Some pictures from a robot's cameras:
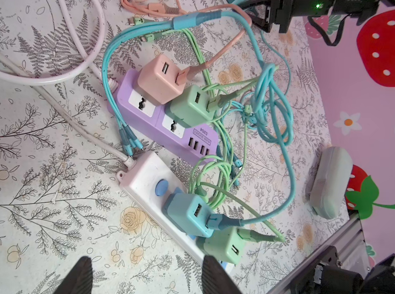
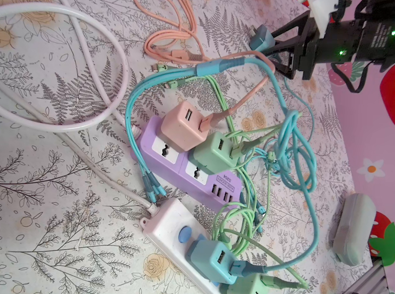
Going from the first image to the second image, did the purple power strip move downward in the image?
yes
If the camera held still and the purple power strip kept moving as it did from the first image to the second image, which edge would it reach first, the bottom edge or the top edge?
the bottom edge
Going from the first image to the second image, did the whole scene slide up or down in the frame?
down
